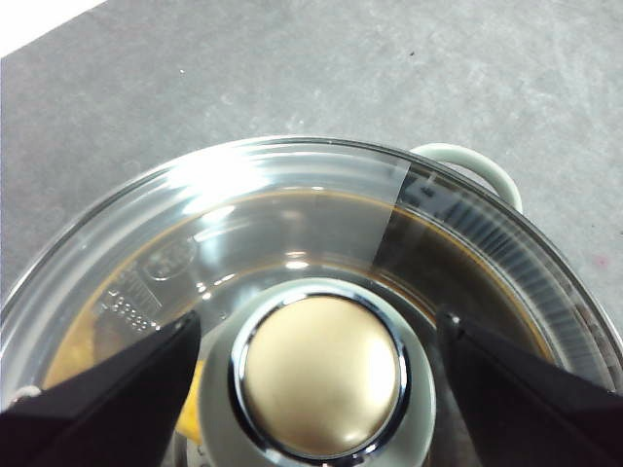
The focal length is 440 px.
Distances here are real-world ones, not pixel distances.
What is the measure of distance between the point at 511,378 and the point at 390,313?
42 millimetres

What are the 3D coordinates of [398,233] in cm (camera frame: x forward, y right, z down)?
(23.0, 4.2, 0.0)

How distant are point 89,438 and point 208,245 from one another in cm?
14.0

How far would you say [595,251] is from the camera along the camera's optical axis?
351 mm

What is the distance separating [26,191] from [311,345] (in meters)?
0.339

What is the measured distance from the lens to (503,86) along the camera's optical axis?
0.433 m

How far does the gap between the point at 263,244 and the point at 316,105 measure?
0.732 feet

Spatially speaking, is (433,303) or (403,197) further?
(433,303)

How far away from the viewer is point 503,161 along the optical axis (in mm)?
390

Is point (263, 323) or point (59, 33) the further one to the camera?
point (59, 33)

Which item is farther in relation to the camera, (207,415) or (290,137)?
(290,137)

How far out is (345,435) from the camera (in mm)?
108

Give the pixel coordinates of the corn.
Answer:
[195, 413]

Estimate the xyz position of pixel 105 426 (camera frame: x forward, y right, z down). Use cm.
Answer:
(8.4, -4.0, 3.6)

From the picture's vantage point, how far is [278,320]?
121mm

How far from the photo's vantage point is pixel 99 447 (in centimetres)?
8.2

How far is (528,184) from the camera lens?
14.93 inches

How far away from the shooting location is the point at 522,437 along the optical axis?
0.293 ft
